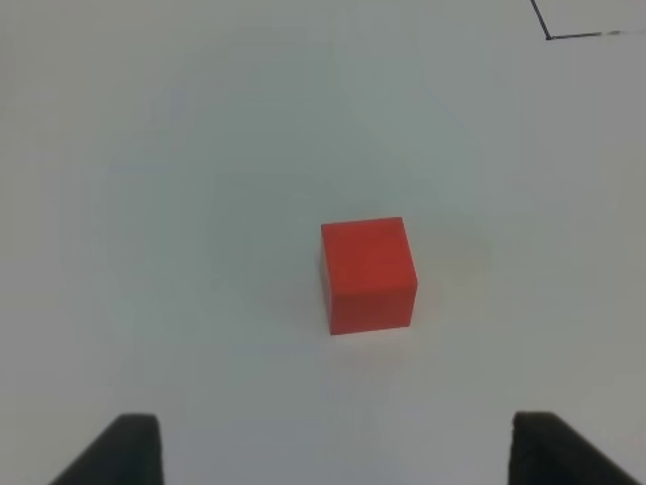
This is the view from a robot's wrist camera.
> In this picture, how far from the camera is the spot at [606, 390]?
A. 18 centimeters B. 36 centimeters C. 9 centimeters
B
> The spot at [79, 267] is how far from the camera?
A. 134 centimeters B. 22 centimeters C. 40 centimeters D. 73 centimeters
C
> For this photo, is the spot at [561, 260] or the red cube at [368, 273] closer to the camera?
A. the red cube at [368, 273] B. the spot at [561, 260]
A
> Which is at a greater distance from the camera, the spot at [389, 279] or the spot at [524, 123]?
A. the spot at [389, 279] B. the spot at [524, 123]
B
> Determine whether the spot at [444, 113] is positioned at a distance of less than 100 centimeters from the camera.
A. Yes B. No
A
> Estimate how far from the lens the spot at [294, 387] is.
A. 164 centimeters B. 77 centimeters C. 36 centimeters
C
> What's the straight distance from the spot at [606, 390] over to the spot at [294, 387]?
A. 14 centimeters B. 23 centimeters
A
